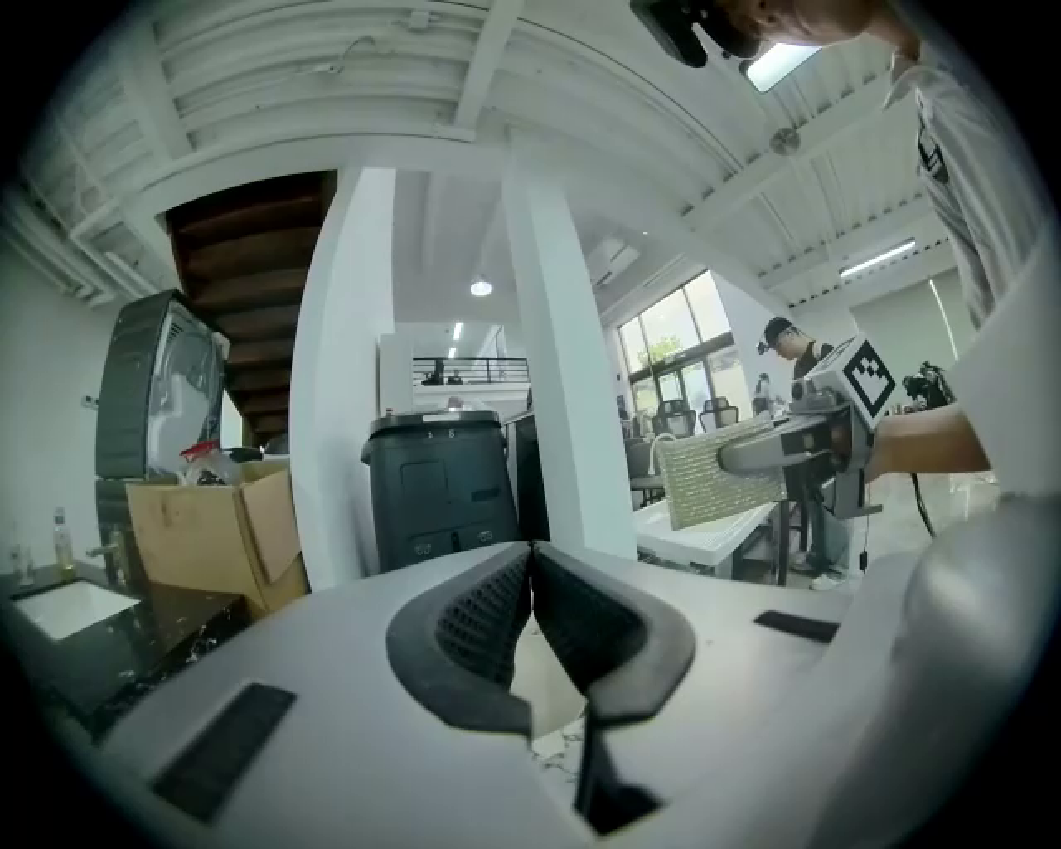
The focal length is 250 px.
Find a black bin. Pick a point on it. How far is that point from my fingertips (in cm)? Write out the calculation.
Where the fingertips would meet: at (547, 534), depth ≈ 11.0 cm
Black bin: at (443, 486), depth ≈ 89.7 cm
Ahead = object depth − fingertip depth = 89.7 − 11.0 = 78.7 cm
Right of the fingertips ≈ -33.5 cm
Down from the fingertips ≈ 20.1 cm
Straight-line distance = √(ahead² + right² + down²) = √(78.7² + (-33.5)² + 20.1²) = 87.9 cm
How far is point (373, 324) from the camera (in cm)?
179.9
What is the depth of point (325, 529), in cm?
64.6
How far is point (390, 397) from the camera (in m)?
1.87
